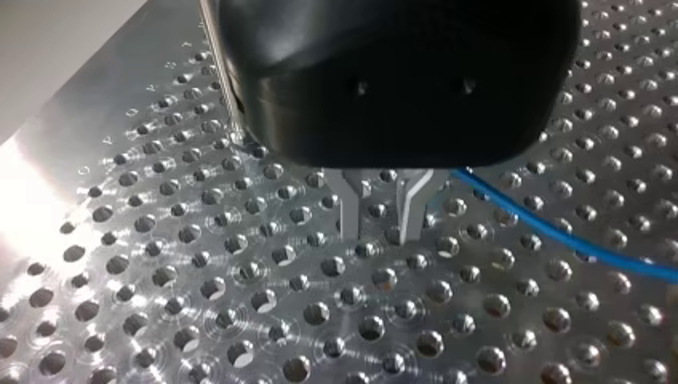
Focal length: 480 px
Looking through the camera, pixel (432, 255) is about 18.6 cm away.
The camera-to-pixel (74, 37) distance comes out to 29.4 cm.
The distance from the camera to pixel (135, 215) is 20.4 cm.
